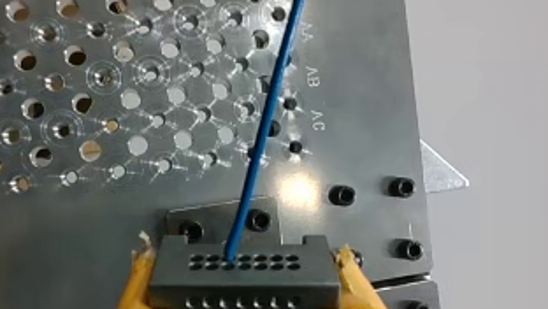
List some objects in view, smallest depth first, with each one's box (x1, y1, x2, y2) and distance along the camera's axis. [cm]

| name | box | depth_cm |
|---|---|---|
| black hex socket screw | [179, 221, 204, 244] | 22.8 |
| metal bracket | [167, 197, 281, 244] | 22.9 |
| black hex socket screw | [246, 209, 270, 234] | 23.3 |
| black hex socket screw | [328, 186, 357, 207] | 24.3 |
| black hex socket screw | [388, 177, 416, 198] | 25.1 |
| black hex socket screw | [397, 239, 423, 262] | 25.3 |
| metal bracket | [420, 140, 469, 193] | 27.2 |

